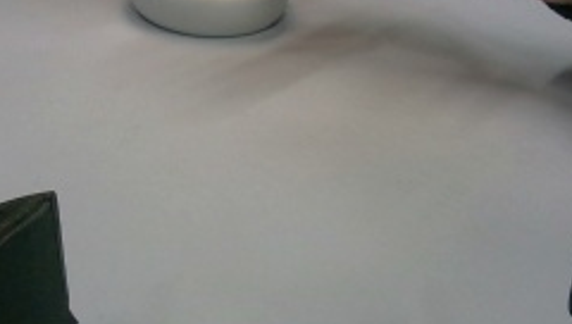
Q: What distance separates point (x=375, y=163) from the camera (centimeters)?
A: 27.0
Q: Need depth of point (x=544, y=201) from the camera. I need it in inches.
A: 10.3
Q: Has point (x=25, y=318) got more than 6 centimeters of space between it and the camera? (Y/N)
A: Y.
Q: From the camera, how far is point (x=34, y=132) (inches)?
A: 10.2
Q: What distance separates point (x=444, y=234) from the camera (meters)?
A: 0.233
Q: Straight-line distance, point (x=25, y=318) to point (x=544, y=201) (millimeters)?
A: 250
